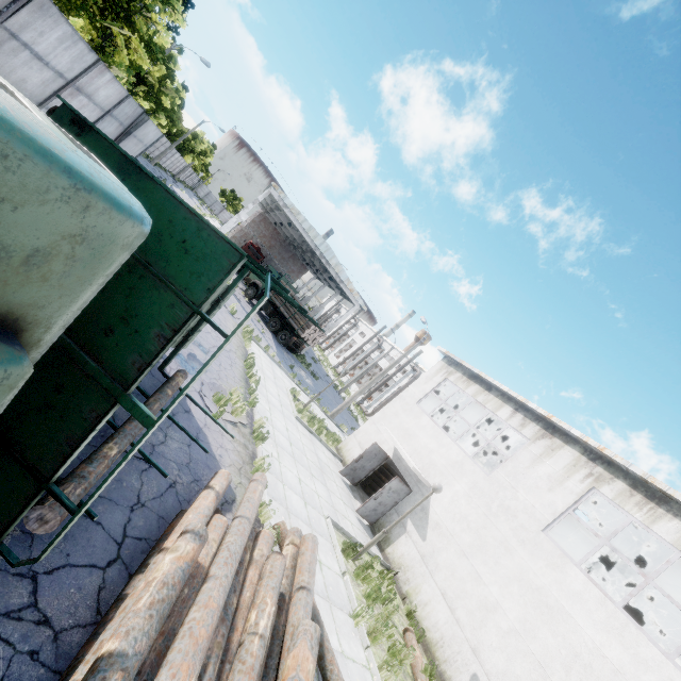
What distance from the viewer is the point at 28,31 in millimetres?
6348

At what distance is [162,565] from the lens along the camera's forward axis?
11.7 ft

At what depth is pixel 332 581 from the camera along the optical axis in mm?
8266

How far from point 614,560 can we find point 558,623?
16301mm

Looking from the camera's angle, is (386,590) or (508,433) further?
(508,433)

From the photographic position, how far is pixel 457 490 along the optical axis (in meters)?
12.8

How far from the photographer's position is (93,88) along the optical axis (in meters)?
9.27

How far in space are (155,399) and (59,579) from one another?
10.8 ft

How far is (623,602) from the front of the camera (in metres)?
8.30

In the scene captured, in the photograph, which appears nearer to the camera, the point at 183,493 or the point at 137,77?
the point at 183,493

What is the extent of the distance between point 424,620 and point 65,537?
10.8 meters

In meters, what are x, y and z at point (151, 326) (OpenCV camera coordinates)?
(-1.67, -0.13, 3.01)

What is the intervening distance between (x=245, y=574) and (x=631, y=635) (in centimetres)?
918

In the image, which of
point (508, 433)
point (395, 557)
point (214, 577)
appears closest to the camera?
point (214, 577)

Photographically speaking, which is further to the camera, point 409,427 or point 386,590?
point 409,427

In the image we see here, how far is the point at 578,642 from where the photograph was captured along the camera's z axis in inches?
324

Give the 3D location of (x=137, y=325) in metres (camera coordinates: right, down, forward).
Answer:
(-1.80, -0.14, 3.02)

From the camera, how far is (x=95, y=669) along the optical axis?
2506mm

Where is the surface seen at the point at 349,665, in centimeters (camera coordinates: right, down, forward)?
(17, 626, 656)

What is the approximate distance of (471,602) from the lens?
33.0ft

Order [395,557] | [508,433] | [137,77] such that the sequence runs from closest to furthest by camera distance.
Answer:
1. [395,557]
2. [137,77]
3. [508,433]

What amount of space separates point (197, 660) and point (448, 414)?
61.4 ft

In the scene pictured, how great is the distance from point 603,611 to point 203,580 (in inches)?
390
